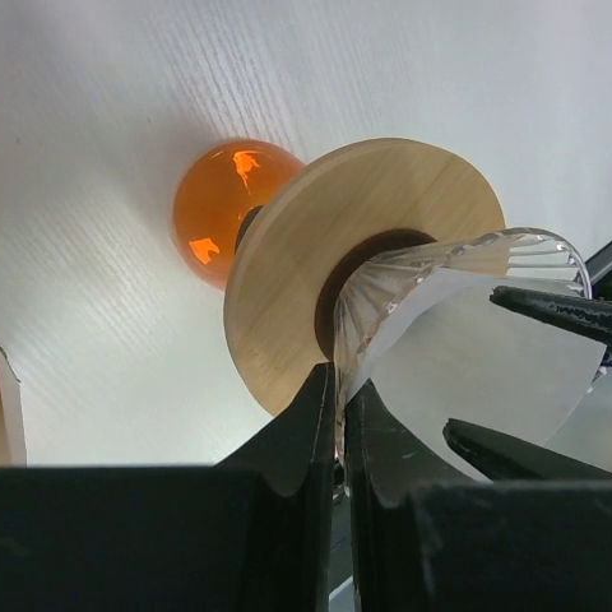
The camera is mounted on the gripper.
The round wooden collar seen at (371, 188), left of the hand or right of it?
Answer: right
Going 0.1 m along the direction the fingers point: short of the round wooden collar seen at (371, 188) still?
Answer: No.
